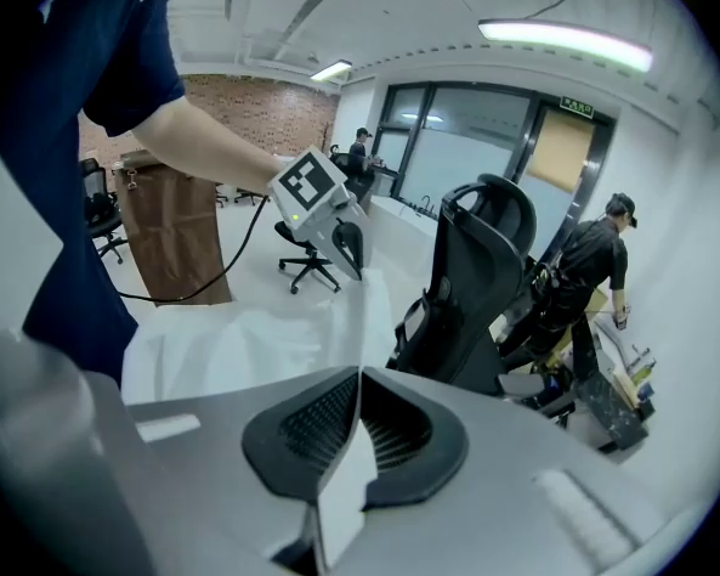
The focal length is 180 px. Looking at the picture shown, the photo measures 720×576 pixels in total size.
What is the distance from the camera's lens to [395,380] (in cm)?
9.1

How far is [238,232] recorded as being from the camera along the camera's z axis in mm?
2006

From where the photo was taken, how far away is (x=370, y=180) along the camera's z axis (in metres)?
1.437

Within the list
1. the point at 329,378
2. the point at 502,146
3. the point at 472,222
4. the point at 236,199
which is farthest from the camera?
the point at 236,199

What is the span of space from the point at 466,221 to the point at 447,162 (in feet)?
8.336

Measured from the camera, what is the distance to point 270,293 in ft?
4.656

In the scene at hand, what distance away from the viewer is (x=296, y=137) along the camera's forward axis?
3131 mm

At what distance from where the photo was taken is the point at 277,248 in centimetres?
193.7

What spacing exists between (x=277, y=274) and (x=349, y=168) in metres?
1.158

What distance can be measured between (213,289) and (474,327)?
1.126 meters

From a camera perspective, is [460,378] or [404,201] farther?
[404,201]

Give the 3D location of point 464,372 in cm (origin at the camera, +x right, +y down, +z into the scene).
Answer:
(42.7, 35.3, 66.1)

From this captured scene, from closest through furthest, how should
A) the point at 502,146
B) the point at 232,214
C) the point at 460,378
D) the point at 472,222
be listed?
the point at 472,222, the point at 460,378, the point at 502,146, the point at 232,214

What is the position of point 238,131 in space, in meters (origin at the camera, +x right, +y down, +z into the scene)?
(-2.382, -2.987, 2.443)

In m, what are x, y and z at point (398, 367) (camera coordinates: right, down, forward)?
(0.162, 0.336, 0.732)

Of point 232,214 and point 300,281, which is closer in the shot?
point 300,281

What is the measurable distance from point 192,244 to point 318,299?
100.3cm

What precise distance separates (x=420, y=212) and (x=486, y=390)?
2634 mm

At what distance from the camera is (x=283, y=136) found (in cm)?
298.1

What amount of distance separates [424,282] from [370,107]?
10.722ft

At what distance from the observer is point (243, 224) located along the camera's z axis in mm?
2194

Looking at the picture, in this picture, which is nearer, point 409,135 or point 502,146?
point 502,146

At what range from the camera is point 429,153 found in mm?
2264
